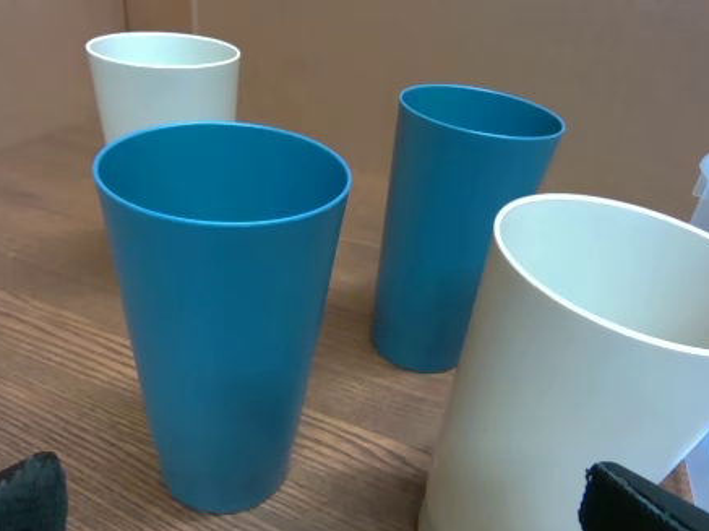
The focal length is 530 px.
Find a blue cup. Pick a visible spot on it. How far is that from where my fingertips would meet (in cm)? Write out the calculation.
Where the fingertips would meet: at (325, 481), depth ≈ 9.5 cm
Blue cup: at (224, 192), depth ≈ 23.6 cm
Forward = object depth - fingertip depth = 23.6 - 9.5 = 14.1 cm
Right of the fingertips ≈ -4.6 cm
Down from the fingertips ≈ -7.9 cm
Distance = √(forward² + right² + down²) = √(14.1² + (-4.6)² + (-7.9)²) = 16.8 cm
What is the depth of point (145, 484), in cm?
26.5
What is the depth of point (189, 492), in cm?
24.8
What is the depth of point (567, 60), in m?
0.493
